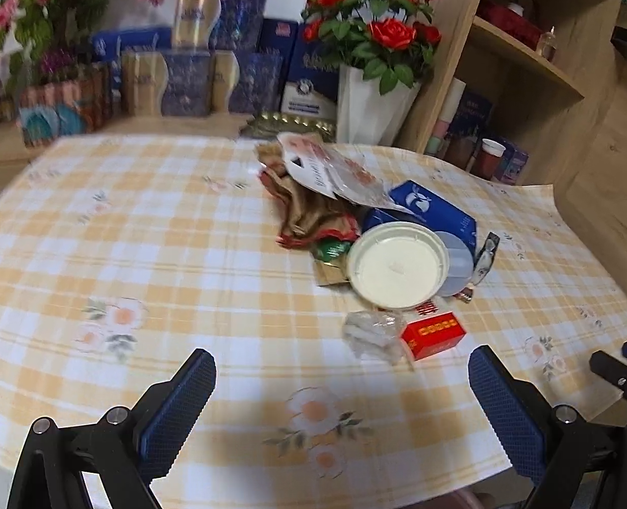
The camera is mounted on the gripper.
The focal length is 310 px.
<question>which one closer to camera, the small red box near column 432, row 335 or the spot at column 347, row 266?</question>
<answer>The small red box near column 432, row 335.</answer>
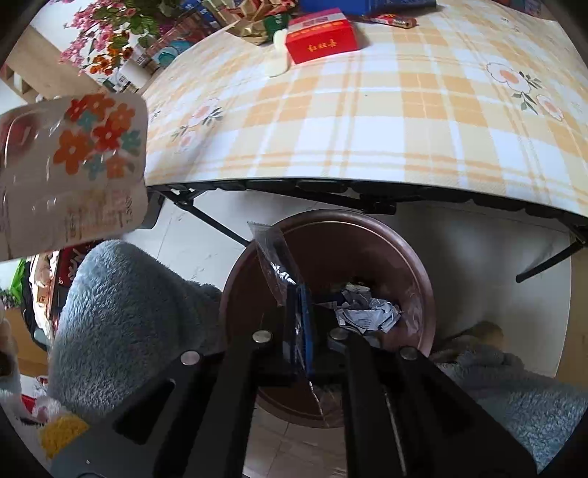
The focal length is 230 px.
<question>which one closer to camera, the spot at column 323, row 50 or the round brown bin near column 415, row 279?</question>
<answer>The spot at column 323, row 50.</answer>
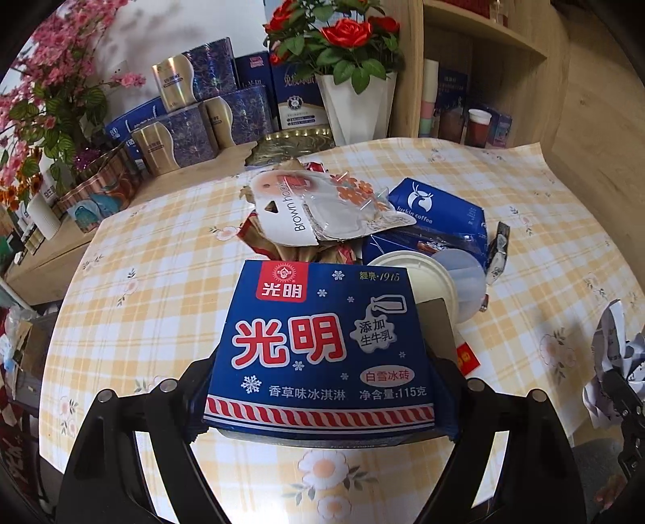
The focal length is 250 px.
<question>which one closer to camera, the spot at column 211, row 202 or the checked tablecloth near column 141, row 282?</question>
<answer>The checked tablecloth near column 141, row 282.</answer>
